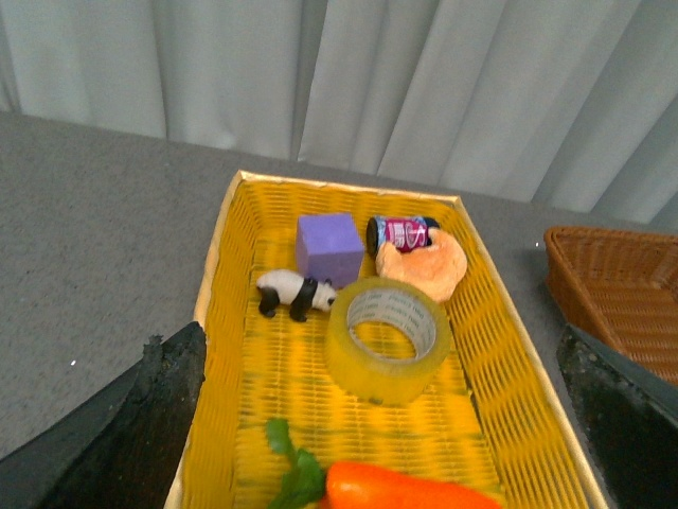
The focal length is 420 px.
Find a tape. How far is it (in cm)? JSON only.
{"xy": [385, 381], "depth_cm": 34.2}
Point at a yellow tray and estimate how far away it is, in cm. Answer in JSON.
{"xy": [488, 428], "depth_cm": 36.7}
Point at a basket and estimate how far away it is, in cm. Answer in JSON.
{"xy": [612, 278], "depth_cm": 56.4}
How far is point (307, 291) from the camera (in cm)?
39.5
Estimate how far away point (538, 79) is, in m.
0.554
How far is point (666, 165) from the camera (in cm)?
65.1
